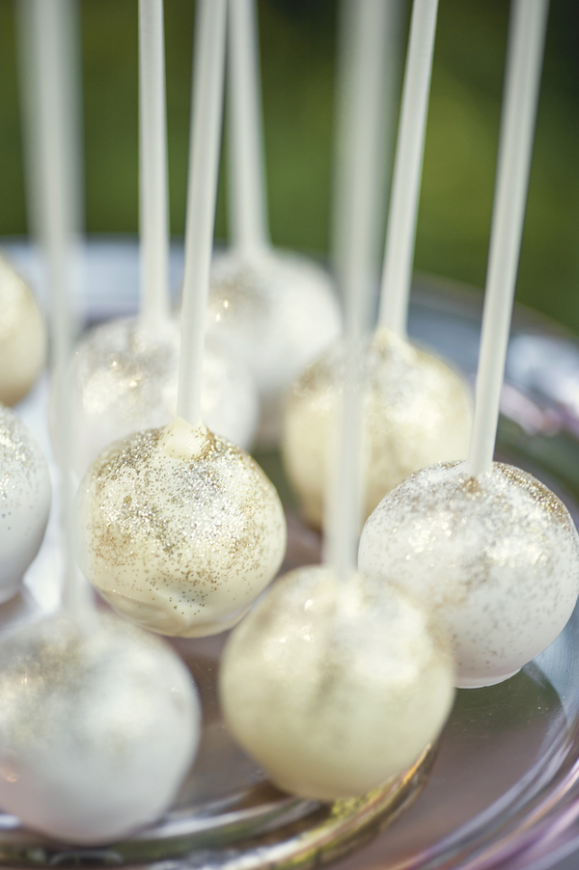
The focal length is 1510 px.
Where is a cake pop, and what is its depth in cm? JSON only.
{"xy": [335, 640], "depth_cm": 24.5}
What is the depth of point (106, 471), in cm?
28.4
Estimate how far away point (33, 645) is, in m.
0.242
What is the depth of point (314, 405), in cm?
33.3
